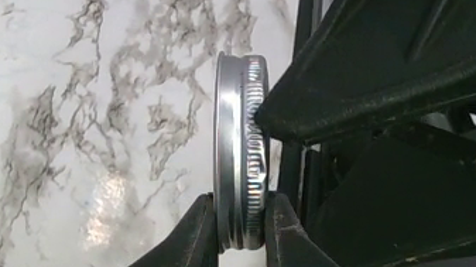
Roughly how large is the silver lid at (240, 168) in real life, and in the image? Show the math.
Actual span ≈ 4.6 cm
Opposite edges: (240, 58), (240, 247)
Span in the image = 247 - 58 = 189 px
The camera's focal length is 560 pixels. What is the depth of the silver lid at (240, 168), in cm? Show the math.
Distance = focal length × actual span / span in the image = 560 × 4.6 / 189 = 13.6 cm
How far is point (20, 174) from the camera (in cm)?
36.4
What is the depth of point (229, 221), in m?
0.128
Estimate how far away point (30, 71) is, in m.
0.399
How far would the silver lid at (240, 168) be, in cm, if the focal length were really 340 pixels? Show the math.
Distance = focal length × actual span / span in the image = 340 × 4.6 / 189 = 8.3 cm
